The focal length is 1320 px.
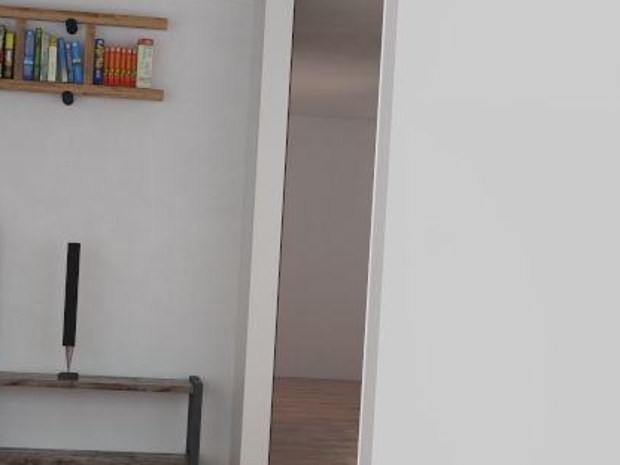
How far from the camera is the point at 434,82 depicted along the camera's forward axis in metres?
2.04

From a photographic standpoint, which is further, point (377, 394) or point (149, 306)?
point (149, 306)

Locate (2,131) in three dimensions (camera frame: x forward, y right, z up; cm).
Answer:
(681, -159, 52)

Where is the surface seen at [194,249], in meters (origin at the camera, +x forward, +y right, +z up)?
(6.95, -0.61, -0.09)

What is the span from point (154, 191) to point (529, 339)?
502 centimetres

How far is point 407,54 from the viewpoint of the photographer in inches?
80.1

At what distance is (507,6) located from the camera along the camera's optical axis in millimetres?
2058

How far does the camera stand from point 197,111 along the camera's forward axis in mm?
6962

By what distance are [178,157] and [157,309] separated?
31.8 inches

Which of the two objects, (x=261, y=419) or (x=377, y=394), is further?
(x=261, y=419)

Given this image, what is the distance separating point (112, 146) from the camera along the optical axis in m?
6.89

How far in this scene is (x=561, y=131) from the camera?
2069 millimetres

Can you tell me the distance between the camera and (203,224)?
6.96m

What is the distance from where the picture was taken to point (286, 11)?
650 cm

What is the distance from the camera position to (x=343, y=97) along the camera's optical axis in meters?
11.1

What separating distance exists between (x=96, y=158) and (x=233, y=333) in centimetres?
116

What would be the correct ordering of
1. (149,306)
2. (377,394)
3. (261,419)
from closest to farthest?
(377,394), (261,419), (149,306)

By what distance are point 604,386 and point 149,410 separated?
5051 millimetres

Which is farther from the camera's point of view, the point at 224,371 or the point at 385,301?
the point at 224,371

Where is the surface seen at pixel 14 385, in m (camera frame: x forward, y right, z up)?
(6.46, -1.46, -0.75)

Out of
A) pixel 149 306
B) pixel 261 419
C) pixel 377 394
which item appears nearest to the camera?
pixel 377 394

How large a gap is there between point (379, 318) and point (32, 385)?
15.5ft

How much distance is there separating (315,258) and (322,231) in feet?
0.88
